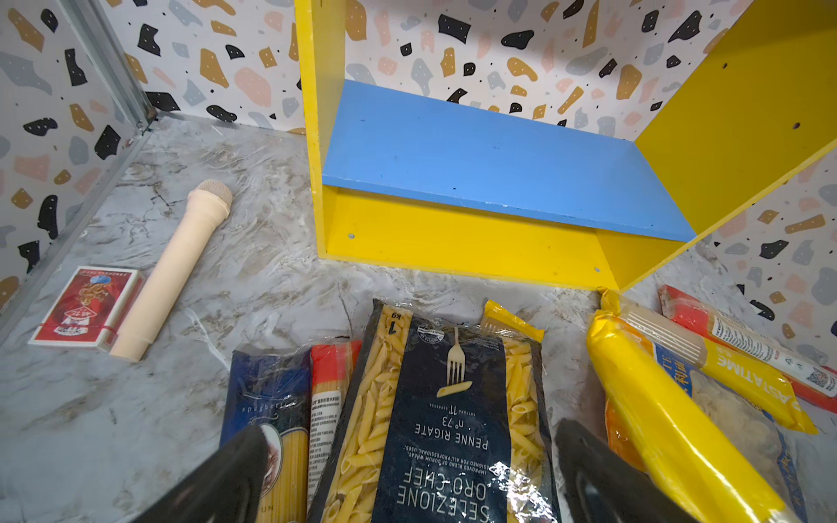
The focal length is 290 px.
Would a 20 centimetres advance of the TCP along its approach vector fall short of the penne bag at (452, 408)?
=> no
For the next grasp on the penne bag at (452, 408), shift left or shift right?
=> right
